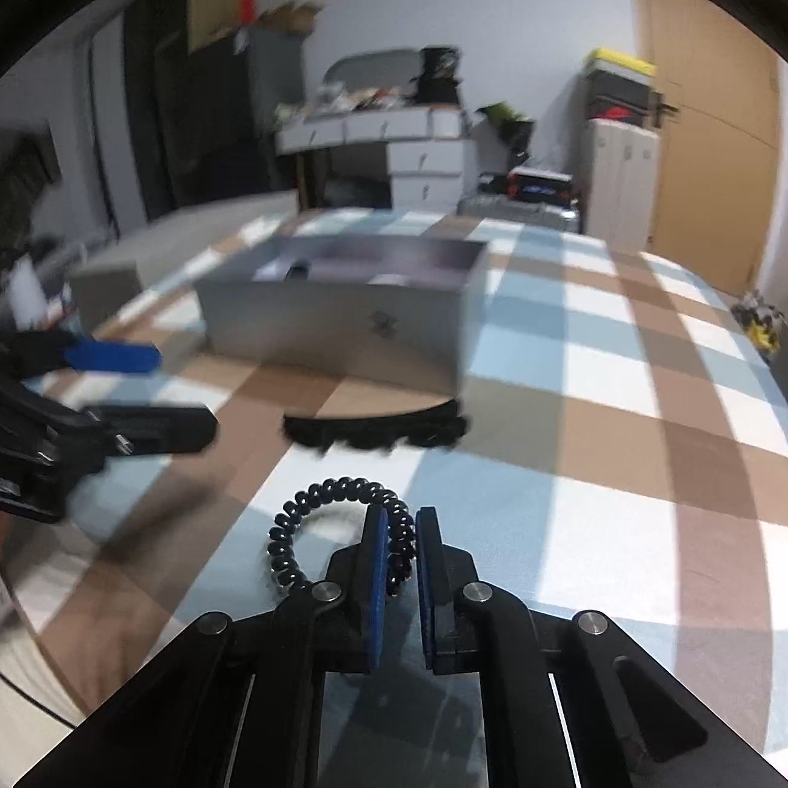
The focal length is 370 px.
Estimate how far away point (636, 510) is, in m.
0.143
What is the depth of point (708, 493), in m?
0.143
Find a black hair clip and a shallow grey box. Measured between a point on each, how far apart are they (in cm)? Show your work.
Black hair clip: at (430, 428), depth ≈ 17.4 cm
Shallow grey box: at (383, 307), depth ≈ 18.0 cm
Gap across the image ≈ 6.4 cm
Depth gap = 18.0 − 17.4 = 0.6 cm
Total distance = √(gap across the image² + depth gap²) = √(6.4² + 0.6²) = 6.4 cm
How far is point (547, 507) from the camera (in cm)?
14.9
